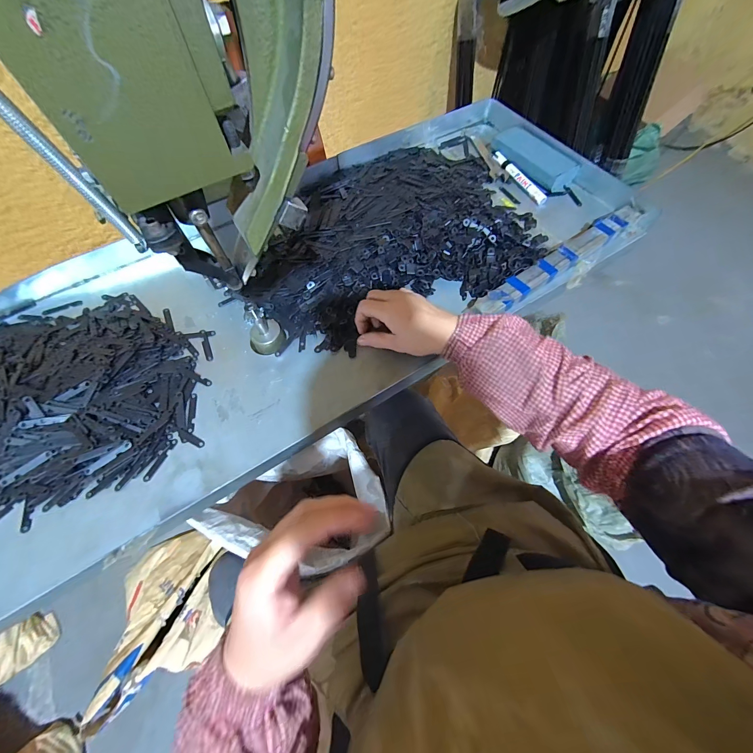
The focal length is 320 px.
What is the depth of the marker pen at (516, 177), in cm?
57.4
